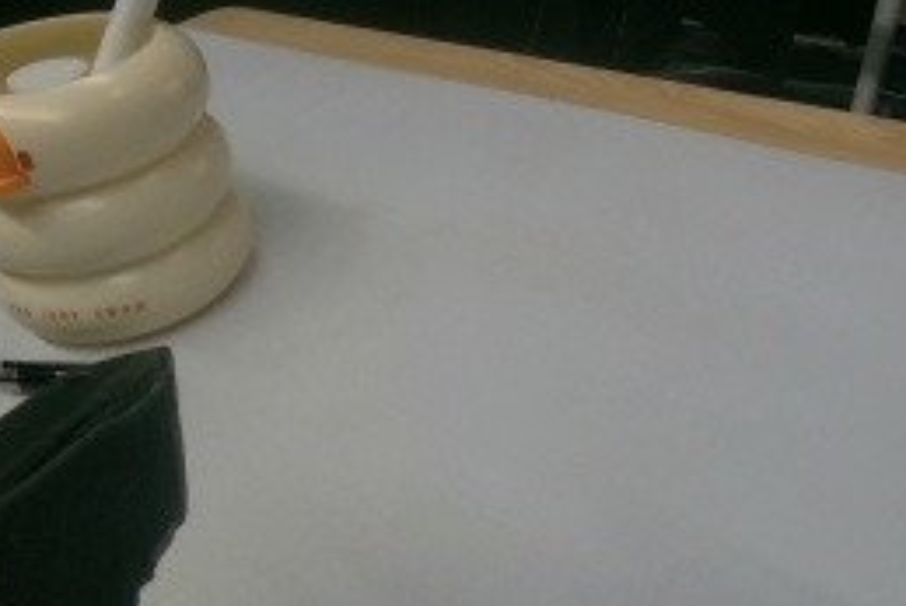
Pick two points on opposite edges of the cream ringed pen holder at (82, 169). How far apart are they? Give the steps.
True size ≈ 12.9 cm
Opposite edges: (29, 21), (121, 337)
Apparent size = √((121 − 29)² + (337 − 21)²) = 329 px
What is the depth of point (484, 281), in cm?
30.7
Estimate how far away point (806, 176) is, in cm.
35.0
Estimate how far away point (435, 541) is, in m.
0.22
